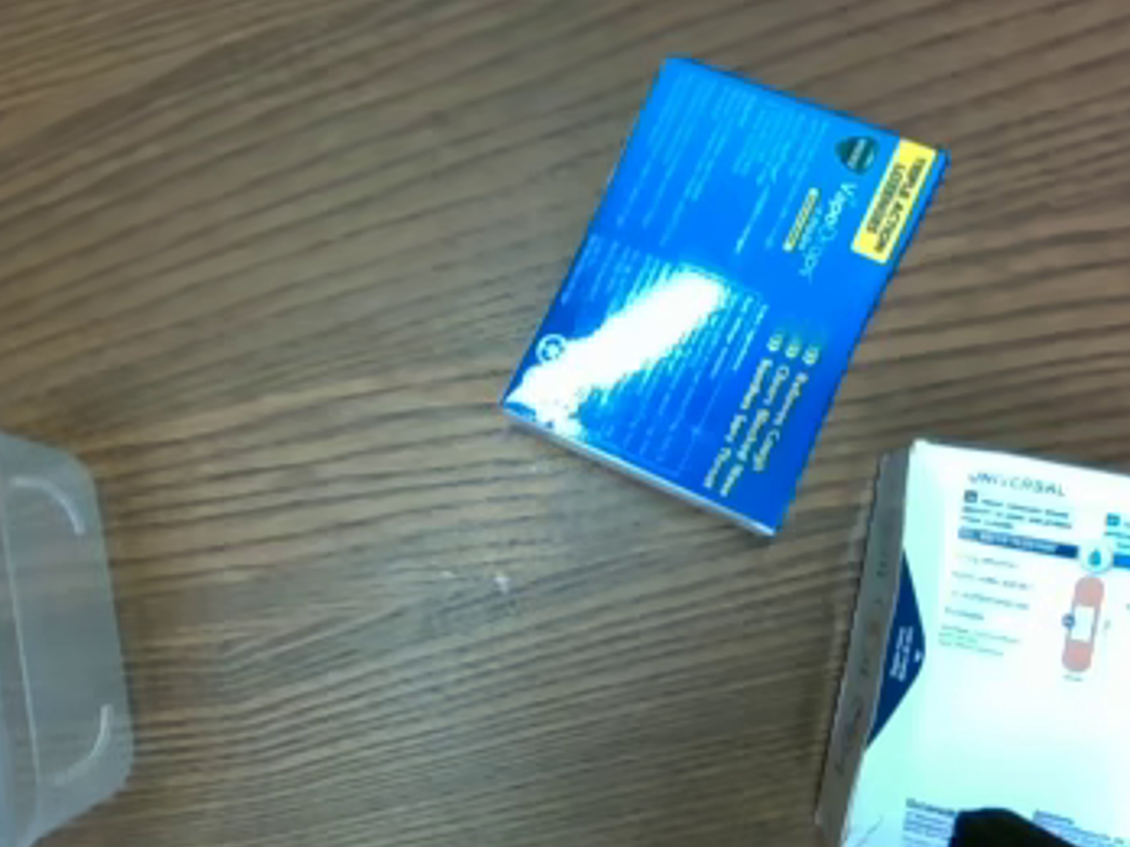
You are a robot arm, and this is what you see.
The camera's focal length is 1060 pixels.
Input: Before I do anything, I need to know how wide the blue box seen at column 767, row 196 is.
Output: about 7.7 cm
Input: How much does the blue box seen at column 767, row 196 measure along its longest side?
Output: about 11.1 cm
